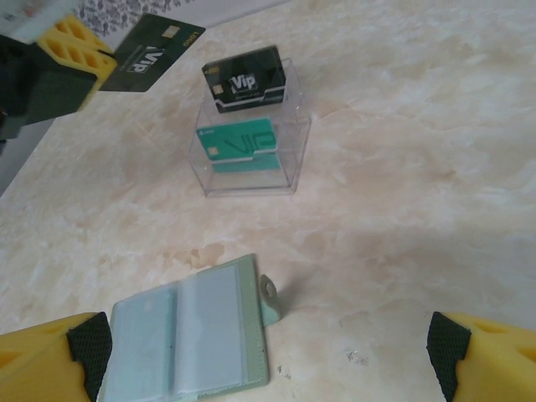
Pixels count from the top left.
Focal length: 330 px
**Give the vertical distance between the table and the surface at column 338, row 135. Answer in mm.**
0 mm.

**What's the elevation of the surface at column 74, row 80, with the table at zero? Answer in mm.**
183 mm.

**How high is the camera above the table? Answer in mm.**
240 mm.

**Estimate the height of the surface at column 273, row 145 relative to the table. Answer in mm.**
31 mm.

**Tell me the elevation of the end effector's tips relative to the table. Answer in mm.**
151 mm.

